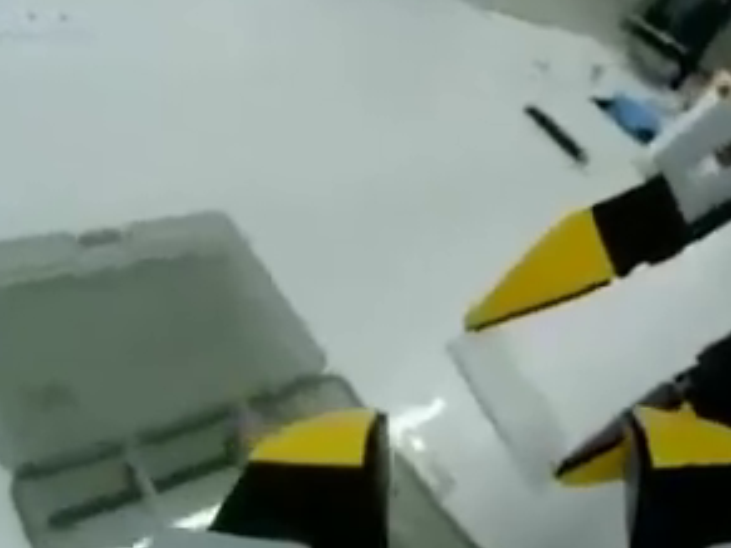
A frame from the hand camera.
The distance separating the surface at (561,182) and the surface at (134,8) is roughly 518 mm.
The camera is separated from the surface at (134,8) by 463 mm.
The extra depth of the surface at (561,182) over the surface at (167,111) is 201 mm.
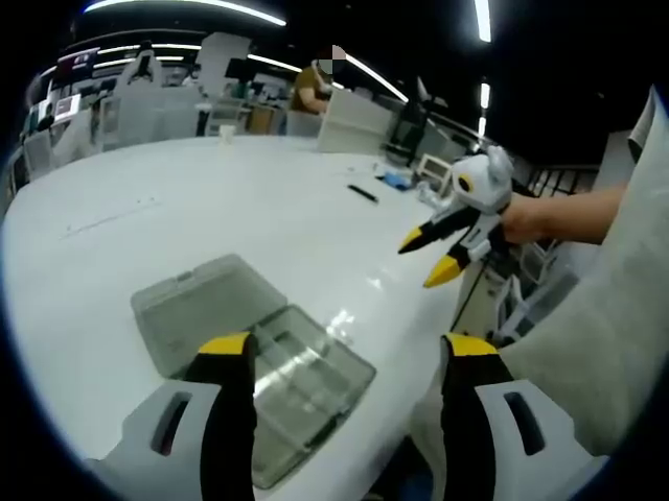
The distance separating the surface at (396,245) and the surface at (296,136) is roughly 1195 mm.
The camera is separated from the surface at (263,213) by 443 mm.
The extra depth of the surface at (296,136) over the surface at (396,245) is 842 mm.
